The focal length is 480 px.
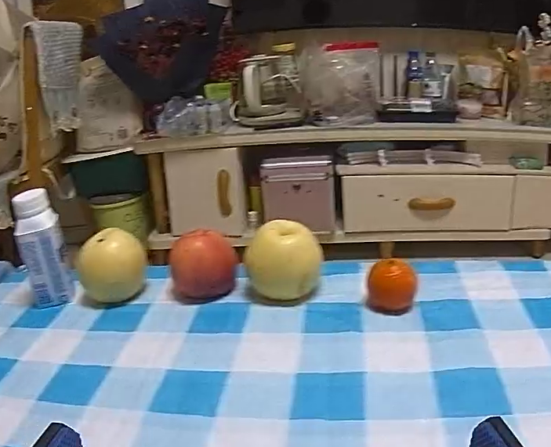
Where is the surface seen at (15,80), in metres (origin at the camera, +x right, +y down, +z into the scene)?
(-0.783, -0.461, 1.275)

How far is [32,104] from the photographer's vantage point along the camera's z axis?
1.336 m

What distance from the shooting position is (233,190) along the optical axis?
1519 mm

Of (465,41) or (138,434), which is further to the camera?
(465,41)

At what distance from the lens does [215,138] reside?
4.778 feet

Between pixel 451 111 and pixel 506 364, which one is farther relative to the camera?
pixel 451 111

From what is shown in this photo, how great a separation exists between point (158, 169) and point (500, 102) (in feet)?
3.846

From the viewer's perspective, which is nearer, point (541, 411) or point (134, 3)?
point (541, 411)

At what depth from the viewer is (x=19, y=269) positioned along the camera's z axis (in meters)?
0.637

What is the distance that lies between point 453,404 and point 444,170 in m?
1.194

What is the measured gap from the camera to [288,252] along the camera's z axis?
0.470 m

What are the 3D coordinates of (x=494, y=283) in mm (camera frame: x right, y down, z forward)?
(239, 60, 487)

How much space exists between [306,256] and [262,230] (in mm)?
53

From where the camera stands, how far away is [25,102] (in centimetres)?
132.1

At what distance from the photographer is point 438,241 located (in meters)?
1.543

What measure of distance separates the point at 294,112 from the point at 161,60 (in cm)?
45.0

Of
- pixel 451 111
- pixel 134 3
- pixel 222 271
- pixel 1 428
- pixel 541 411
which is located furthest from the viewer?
pixel 134 3

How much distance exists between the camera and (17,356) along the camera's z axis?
42.9cm

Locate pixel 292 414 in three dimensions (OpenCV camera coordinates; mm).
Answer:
(13, 140, 334)

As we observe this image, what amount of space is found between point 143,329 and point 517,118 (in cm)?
140.9

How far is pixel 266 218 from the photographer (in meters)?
1.499

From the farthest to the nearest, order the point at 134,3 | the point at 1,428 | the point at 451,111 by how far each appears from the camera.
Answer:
the point at 134,3, the point at 451,111, the point at 1,428

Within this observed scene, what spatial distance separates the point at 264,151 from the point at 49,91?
72.4 centimetres
